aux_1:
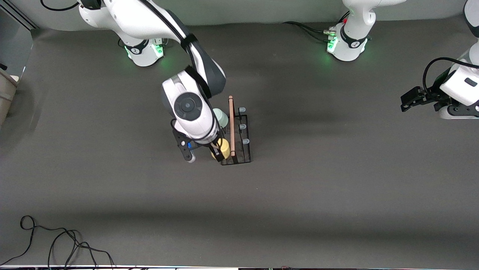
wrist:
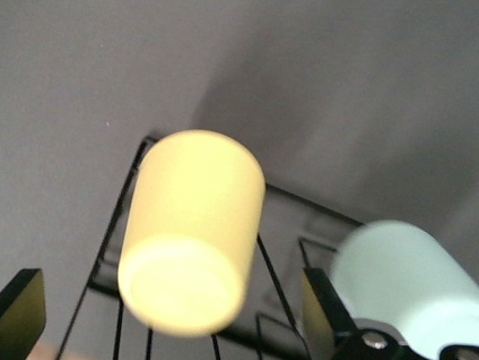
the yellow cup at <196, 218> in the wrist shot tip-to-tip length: 10 cm.
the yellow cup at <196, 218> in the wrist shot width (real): 6 cm.
